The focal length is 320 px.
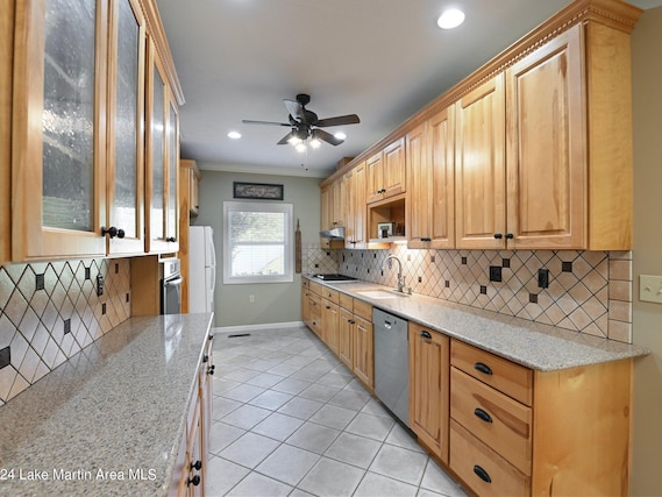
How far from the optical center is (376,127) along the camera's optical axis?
3.42 m

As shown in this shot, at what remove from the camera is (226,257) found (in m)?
5.09

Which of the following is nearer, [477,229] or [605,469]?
[605,469]

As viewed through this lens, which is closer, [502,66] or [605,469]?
[605,469]

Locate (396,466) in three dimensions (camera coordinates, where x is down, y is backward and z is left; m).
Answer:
(1.36, -1.96, -0.41)

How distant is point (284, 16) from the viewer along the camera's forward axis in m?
1.80

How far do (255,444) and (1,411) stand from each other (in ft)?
5.25

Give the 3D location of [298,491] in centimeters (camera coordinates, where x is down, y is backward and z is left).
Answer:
(136, -178, 18)

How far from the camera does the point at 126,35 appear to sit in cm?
118

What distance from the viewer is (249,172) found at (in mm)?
5161

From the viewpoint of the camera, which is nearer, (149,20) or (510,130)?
(149,20)

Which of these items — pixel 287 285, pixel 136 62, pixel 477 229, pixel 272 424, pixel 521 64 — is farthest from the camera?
pixel 287 285

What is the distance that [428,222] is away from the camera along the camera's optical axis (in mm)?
2464

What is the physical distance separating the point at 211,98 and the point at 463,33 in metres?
2.04

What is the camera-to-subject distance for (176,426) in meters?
0.87

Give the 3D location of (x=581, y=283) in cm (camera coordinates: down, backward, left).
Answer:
(19, -165, -135)

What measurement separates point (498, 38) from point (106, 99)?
2.12m

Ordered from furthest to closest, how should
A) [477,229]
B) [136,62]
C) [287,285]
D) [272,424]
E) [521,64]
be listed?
[287,285], [272,424], [477,229], [521,64], [136,62]

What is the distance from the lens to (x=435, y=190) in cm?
239

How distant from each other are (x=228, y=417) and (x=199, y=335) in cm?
123

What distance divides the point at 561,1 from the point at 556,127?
0.71 metres

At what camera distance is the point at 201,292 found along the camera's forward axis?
4.12 m

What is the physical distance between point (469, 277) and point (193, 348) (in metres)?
2.00
